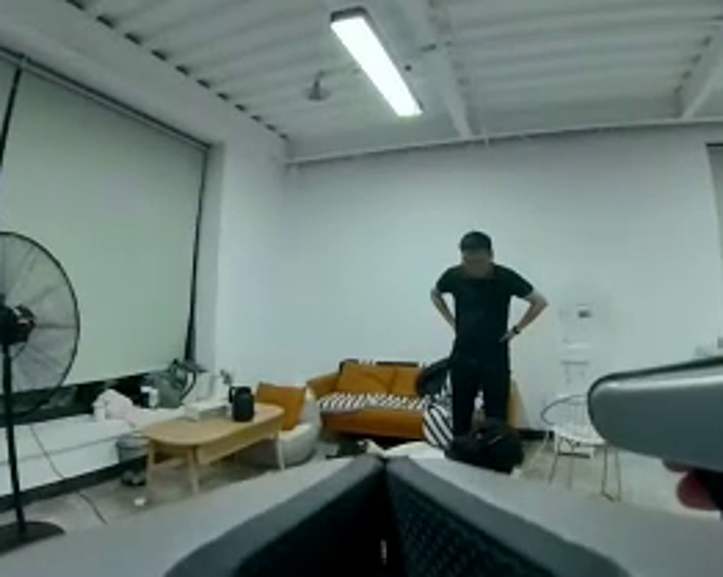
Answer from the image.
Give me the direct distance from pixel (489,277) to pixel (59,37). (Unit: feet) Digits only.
9.6
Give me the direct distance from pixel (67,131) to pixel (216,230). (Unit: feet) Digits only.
4.5
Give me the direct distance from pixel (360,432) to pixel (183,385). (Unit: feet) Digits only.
4.6
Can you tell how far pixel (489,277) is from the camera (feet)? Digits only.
8.0
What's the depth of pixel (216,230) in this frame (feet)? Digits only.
10.9
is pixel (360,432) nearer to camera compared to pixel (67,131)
nope
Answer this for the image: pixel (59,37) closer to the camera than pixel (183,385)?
yep
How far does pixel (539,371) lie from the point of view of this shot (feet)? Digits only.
10.7
